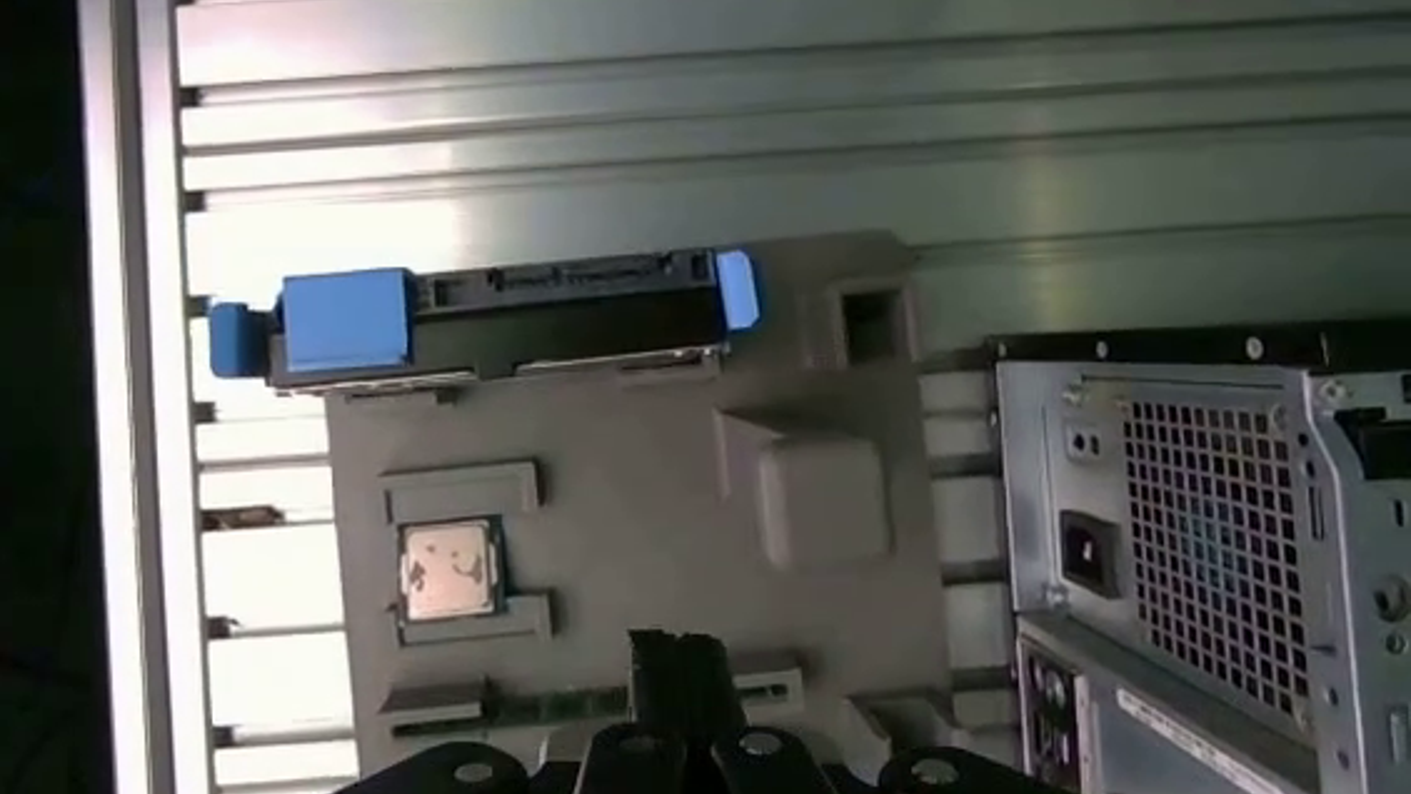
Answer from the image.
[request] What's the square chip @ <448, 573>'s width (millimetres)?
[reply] Around 36 mm
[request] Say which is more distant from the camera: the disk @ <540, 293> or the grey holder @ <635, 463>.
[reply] The grey holder
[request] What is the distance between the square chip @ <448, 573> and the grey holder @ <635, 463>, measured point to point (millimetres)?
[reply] Around 77 mm
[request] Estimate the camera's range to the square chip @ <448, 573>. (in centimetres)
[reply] Around 34.8 cm
